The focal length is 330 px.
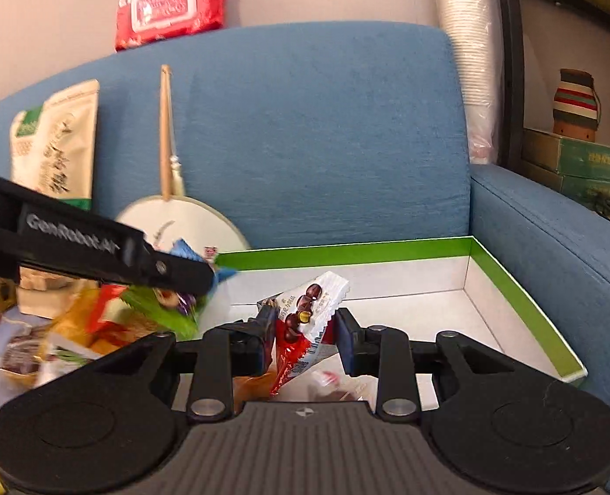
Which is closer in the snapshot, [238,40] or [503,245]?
[503,245]

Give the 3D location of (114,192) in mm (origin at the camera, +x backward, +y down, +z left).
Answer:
(-343, -65, 231)

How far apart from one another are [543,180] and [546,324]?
0.865 ft

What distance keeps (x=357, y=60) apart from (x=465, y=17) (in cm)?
17.0

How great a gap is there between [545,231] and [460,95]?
197 mm

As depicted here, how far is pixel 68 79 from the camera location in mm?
343

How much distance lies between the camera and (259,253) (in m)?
0.33

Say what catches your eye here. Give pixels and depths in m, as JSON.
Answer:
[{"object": "red wipes pack", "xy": [171, 6], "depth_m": 0.319}]

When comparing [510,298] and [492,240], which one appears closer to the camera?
[510,298]

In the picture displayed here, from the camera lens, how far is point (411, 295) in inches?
13.53

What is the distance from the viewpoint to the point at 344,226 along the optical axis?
338 millimetres

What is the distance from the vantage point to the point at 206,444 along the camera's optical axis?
47mm

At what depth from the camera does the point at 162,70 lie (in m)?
0.29

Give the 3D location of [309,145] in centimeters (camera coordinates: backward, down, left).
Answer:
(-33.2, -10.8, -0.5)

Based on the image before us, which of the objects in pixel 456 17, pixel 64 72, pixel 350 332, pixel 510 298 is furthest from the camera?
pixel 64 72

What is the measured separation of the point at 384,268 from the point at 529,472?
300 mm

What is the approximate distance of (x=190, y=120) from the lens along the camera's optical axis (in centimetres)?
33.5

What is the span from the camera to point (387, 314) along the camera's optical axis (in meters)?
0.32
